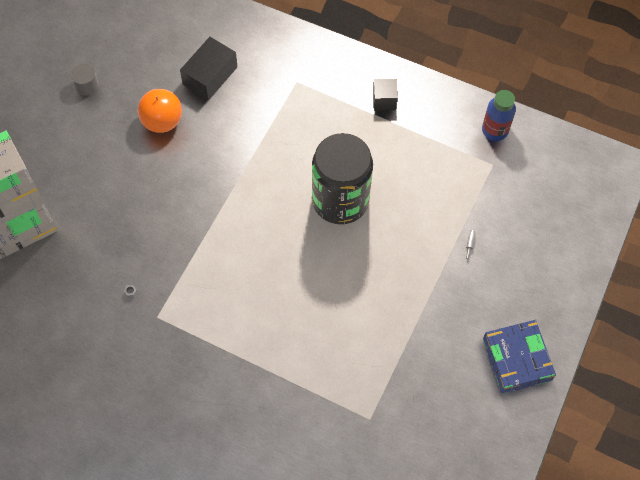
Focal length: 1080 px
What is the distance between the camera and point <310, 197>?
1.63 meters

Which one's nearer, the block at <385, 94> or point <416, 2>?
The block at <385, 94>

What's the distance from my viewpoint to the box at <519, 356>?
1.50 meters

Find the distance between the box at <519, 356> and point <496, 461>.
0.15 meters

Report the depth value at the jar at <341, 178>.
1.49 meters

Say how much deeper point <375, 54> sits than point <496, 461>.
0.27 meters

